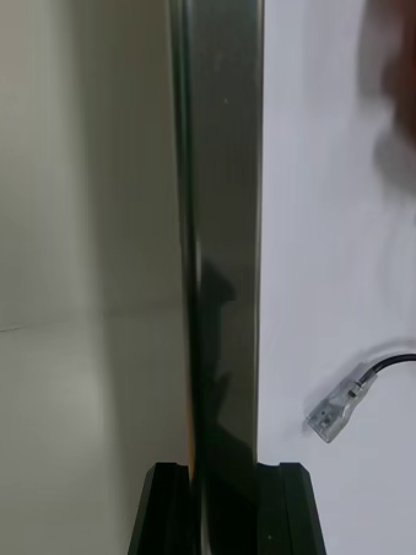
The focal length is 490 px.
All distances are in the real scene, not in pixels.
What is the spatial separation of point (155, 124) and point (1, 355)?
0.196 ft

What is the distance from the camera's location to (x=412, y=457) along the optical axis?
0.176 metres

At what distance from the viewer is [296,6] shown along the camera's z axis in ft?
0.311

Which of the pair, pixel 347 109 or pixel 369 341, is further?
pixel 369 341

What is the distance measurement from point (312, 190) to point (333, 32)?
0.116ft

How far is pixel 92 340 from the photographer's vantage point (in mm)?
114

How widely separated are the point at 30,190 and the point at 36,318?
28 millimetres

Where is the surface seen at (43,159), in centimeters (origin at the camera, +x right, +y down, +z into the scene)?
(-3.2, -2.3, 9.3)

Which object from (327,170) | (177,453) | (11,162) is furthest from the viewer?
(177,453)

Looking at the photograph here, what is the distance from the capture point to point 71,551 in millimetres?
139

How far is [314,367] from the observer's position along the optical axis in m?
0.140

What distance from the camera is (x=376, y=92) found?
0.109 meters

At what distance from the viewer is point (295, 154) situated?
10.9 cm

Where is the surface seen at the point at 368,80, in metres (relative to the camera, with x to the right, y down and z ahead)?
(0.037, -0.046, 0.107)

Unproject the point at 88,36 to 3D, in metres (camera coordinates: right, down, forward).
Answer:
(-0.022, -0.044, 0.086)

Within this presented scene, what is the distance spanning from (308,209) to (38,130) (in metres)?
0.063

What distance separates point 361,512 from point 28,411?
5.07 inches

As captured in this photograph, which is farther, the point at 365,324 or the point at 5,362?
the point at 365,324

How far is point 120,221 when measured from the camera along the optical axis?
10.4 cm

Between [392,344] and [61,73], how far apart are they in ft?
0.379

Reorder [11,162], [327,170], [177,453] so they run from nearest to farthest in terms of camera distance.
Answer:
[11,162] → [327,170] → [177,453]

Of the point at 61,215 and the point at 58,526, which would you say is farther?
the point at 58,526

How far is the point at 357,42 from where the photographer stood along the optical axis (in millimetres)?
102
